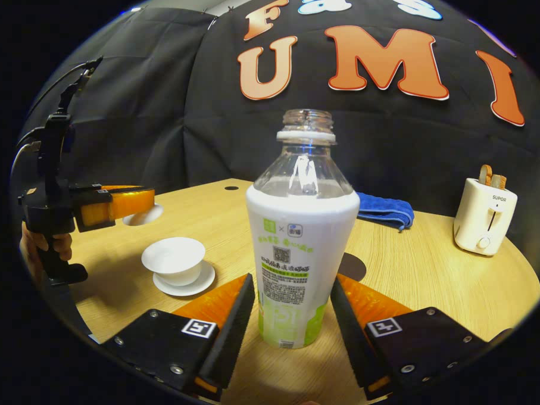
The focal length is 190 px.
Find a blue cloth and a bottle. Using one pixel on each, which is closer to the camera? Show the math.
Blue cloth: pixel (390, 212), depth: about 40.3 cm
Bottle: pixel (302, 200), depth: about 8.2 cm
Comparison: 8.2 < 40.3
Answer: bottle
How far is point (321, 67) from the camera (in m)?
0.464
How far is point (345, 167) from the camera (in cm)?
54.9
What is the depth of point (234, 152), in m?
0.747
